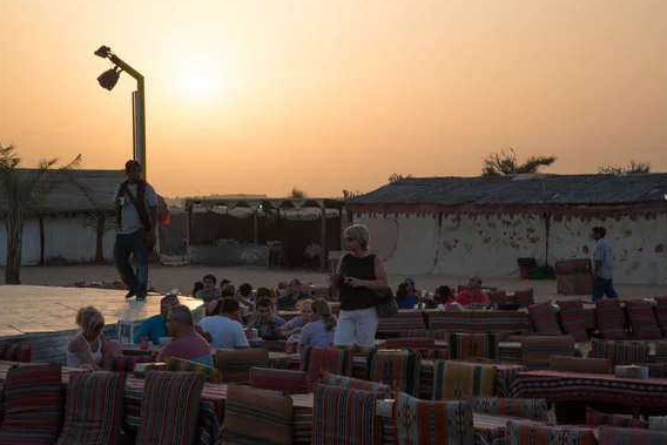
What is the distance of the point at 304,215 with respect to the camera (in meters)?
37.0

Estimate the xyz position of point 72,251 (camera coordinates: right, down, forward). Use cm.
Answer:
(-841, 94, 3764)

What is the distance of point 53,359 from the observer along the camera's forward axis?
9.96 metres

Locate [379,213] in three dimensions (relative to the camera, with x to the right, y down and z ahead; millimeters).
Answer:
(1318, -267, 33216)

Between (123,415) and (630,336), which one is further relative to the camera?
(630,336)

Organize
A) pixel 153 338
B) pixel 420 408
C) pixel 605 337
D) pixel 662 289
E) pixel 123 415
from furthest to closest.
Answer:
pixel 662 289 → pixel 605 337 → pixel 153 338 → pixel 123 415 → pixel 420 408

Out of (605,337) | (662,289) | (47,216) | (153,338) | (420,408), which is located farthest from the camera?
(47,216)

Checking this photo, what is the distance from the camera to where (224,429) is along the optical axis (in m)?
6.07

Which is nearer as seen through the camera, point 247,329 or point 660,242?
point 247,329

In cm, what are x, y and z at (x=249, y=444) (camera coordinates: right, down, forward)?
(-43, 114, 600)

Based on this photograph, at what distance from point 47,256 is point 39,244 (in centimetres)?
45

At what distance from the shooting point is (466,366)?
263 inches

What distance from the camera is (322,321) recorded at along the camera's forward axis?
9.67 metres

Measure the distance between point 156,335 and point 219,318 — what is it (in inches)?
29.0

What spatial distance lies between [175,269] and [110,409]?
28734mm

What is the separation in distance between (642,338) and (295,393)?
31.2 feet

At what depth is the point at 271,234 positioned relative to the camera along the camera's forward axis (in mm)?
38662

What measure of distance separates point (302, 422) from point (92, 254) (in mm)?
32870

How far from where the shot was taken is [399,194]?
1333 inches

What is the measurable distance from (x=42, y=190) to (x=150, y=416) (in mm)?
25637

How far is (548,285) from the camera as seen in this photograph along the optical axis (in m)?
27.6

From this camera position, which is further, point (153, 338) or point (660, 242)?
point (660, 242)

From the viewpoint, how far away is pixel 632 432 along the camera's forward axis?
15.6ft
